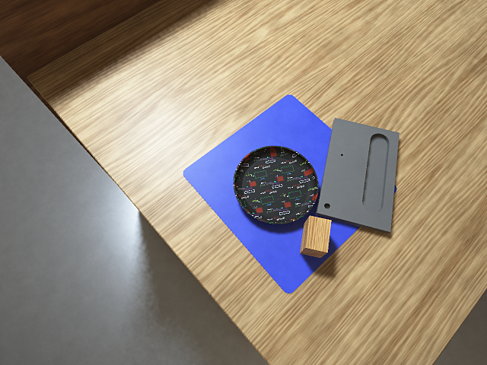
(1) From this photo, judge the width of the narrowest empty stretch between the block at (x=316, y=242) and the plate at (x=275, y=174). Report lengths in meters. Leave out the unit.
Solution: 0.01
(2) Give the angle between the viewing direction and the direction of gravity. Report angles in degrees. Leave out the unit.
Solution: 23
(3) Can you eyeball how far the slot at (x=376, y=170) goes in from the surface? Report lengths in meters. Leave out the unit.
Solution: 0.01
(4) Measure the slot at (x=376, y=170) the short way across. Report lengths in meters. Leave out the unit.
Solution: 0.04
